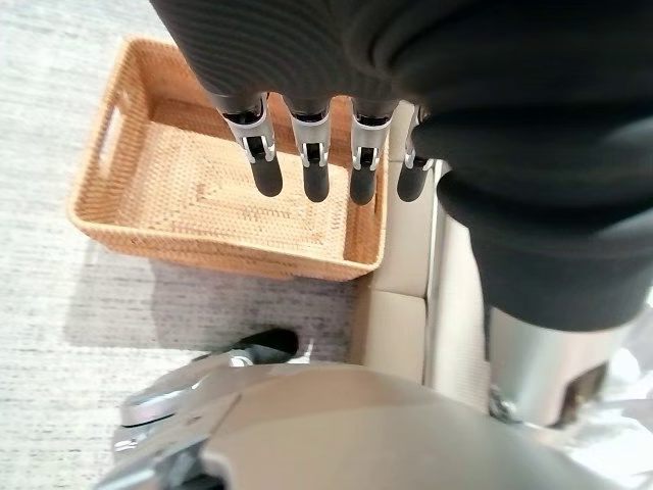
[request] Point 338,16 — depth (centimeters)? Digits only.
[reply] 6.1
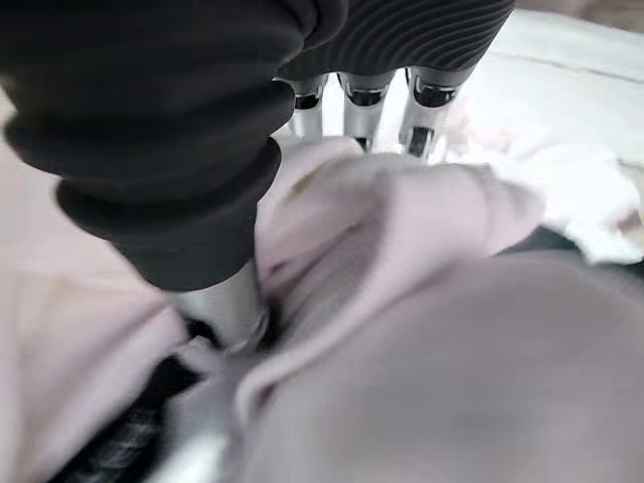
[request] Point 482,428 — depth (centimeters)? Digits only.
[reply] 6.5
